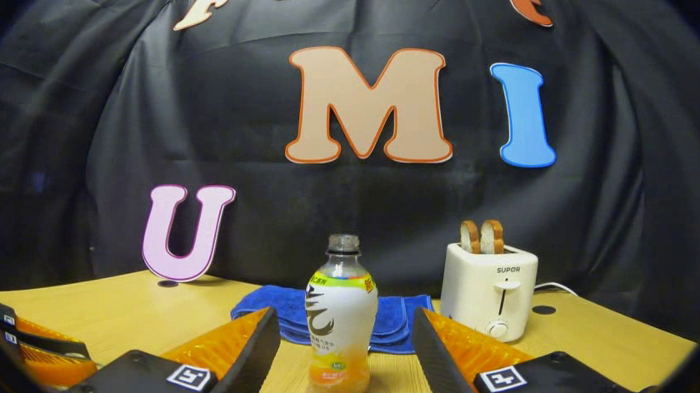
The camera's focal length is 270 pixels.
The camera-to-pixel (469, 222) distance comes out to 428 mm.
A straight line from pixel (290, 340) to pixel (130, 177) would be 691 mm long.
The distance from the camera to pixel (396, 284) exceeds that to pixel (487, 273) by 251 mm.
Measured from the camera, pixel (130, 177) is 594 mm away.
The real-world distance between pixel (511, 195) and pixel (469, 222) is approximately 194 mm.
